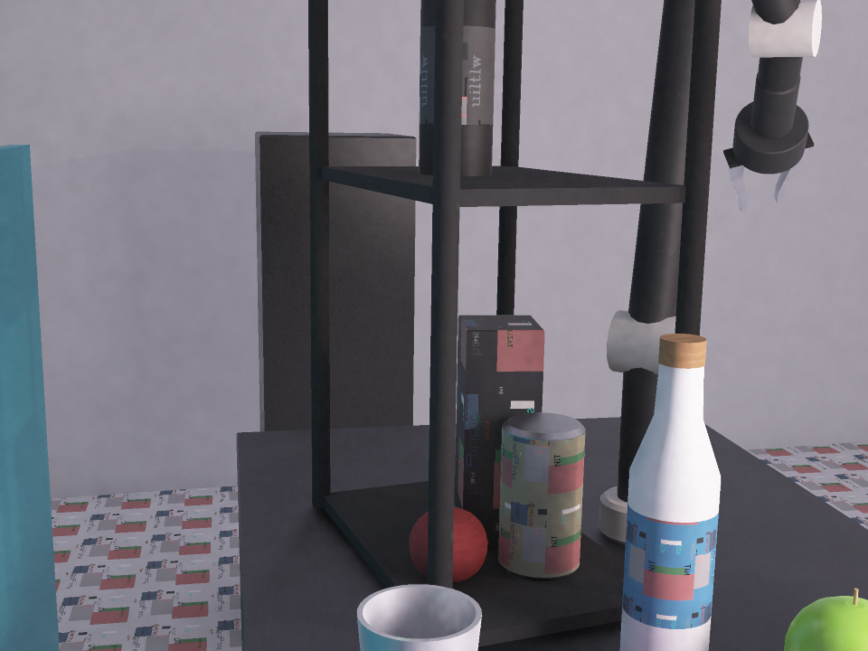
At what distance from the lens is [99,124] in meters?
2.903

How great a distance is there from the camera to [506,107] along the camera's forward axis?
100.8cm

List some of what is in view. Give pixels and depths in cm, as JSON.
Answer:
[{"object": "bottle", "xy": [672, 513], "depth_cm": 68.2}]

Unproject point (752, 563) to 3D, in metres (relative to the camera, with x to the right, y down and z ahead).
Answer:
(0.273, 0.204, 0.900)

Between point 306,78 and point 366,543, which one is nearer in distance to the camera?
point 366,543

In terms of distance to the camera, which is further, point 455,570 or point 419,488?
point 419,488

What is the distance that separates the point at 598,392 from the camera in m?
3.441

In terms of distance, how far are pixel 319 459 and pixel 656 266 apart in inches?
14.30

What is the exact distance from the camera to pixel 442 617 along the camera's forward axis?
0.579 m

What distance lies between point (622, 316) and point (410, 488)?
0.909 feet

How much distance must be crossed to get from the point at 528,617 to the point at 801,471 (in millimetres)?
2876

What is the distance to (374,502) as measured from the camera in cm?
99.8

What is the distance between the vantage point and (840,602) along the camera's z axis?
0.662 metres

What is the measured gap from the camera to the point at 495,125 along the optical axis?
3.183 m

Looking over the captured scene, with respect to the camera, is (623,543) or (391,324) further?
(391,324)

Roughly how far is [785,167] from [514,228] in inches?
14.09

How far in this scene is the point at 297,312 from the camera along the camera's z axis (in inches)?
79.86

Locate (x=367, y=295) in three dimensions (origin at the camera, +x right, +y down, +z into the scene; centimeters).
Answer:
(-12.9, -5.9, 204.8)
